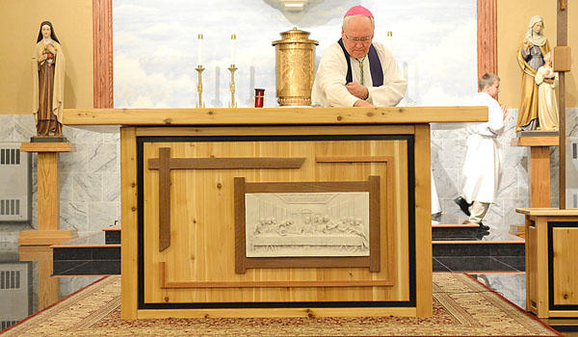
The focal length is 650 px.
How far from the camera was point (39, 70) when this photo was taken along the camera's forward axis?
8.45 m

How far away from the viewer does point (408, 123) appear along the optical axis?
360 centimetres

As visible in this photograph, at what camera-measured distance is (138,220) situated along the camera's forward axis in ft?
11.7

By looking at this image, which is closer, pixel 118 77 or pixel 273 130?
pixel 273 130

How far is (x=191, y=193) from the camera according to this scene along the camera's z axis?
3605mm

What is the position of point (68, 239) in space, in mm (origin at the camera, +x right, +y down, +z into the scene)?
(-2857, 919, 8398)

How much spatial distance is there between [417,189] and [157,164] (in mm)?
1447

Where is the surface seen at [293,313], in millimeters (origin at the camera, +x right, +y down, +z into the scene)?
(24, 806, 3596)

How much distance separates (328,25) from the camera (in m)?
9.18

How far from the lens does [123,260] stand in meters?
3.56

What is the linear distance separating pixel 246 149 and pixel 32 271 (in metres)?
3.48

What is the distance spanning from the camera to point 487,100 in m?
7.44

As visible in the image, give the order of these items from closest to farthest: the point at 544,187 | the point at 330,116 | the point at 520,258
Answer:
the point at 330,116, the point at 520,258, the point at 544,187

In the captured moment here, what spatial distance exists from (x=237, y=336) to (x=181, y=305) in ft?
1.72

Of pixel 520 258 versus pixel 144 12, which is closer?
pixel 520 258

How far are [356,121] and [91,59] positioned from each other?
648cm

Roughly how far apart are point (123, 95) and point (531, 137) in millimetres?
5532

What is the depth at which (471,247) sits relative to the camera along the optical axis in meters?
6.67

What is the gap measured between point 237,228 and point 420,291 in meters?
1.07

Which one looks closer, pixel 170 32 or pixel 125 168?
pixel 125 168

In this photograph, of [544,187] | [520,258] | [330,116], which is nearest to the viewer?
[330,116]

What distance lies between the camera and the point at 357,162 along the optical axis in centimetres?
359

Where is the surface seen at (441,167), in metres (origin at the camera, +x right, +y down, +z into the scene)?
(2.12, -0.02, 9.00)
